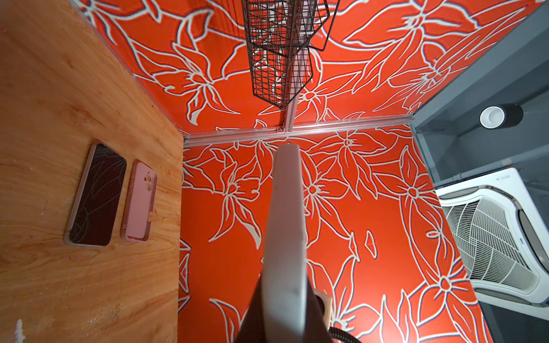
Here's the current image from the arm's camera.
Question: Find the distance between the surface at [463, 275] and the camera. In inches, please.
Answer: The surface at [463, 275] sits about 25.9 in away.

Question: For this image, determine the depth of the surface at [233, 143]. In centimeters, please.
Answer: That's 77.7 cm.

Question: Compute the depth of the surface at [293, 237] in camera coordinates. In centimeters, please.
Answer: Maybe 6.3 cm.

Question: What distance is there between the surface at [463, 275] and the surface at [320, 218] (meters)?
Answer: About 0.509 m.

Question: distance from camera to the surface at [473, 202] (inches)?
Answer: 65.9 in or so.

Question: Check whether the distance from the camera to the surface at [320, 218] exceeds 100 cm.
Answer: No

